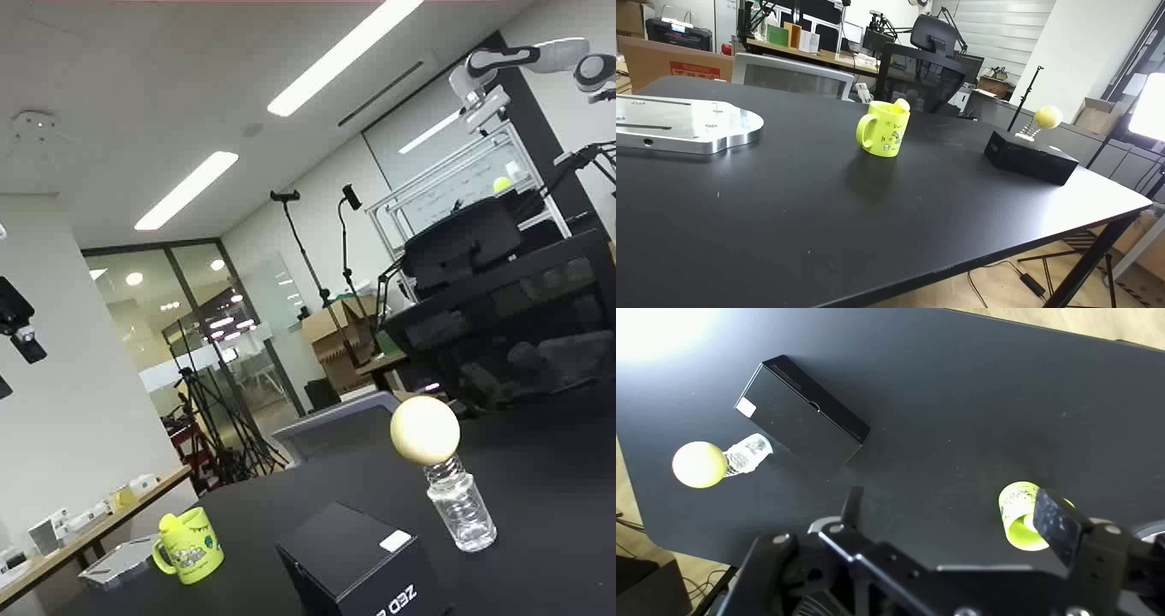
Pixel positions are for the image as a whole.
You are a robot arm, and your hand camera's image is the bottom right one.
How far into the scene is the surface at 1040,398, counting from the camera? About 519mm.
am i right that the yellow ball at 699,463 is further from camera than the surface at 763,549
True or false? True.
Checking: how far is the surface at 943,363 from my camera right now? It's about 515mm away.
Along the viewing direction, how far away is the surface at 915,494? Close to 646mm.
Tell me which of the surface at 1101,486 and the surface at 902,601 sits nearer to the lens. Closer: the surface at 902,601
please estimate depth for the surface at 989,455 It's roughly 580mm from the lens.
